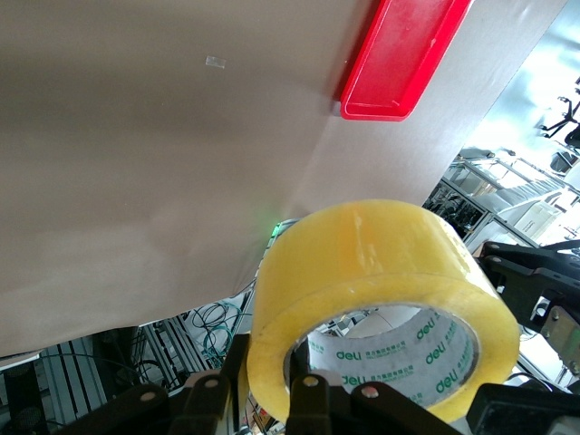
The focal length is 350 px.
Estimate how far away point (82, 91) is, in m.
0.437
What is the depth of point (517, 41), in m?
1.031
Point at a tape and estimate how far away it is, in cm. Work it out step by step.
Location: (365, 254)
Opposite edges: (255, 310), (507, 310)
Apparent size = 507 - 255 = 252 px
Real size ≈ 9.2 cm
Distance from the camera = focal length × real size / apparent size = 350 × 9.2 / 252 = 12.8 cm
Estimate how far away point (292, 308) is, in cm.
11.9
